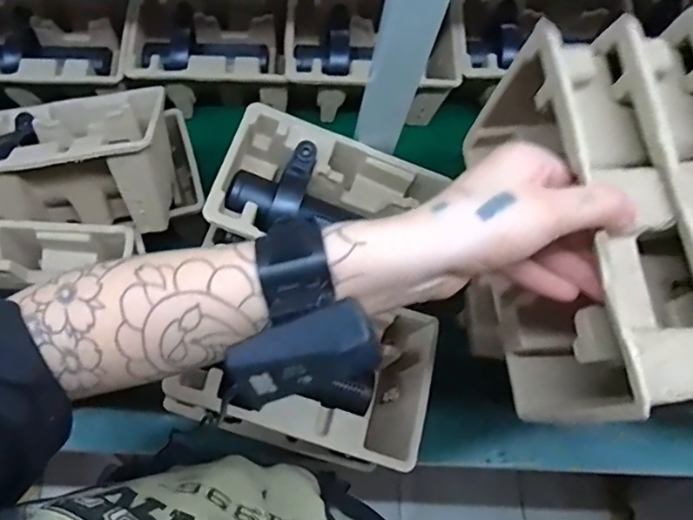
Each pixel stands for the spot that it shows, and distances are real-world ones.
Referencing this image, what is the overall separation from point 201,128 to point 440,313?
0.439m

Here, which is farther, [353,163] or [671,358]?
[353,163]

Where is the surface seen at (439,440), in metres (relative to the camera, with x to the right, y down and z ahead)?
(0.105, 0.216, 0.650)

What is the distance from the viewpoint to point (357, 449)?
44.6 centimetres

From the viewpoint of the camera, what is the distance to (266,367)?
238mm

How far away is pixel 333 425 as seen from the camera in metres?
0.451

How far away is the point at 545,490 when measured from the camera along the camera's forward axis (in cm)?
132.8

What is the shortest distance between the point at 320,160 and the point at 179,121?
224 millimetres

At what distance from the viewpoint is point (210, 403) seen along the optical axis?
1.403 feet

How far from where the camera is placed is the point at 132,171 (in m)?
0.490

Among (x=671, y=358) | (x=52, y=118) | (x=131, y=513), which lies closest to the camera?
(x=131, y=513)

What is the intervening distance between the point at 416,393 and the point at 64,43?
0.663 m

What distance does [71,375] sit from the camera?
0.246 metres

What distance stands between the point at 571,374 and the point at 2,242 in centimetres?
50.0

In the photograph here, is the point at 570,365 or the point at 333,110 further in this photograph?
the point at 333,110

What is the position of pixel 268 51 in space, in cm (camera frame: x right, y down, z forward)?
(-11.4, -29.0, 75.3)

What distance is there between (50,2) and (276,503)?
2.414ft

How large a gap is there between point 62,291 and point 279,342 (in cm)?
11.2

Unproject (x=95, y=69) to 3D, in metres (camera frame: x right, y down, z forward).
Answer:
(-0.342, -0.258, 0.689)

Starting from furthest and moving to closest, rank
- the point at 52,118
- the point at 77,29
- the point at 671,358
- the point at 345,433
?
the point at 77,29, the point at 52,118, the point at 345,433, the point at 671,358

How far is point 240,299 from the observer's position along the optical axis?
10.21 inches

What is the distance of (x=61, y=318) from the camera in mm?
239

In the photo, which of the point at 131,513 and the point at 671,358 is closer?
the point at 131,513
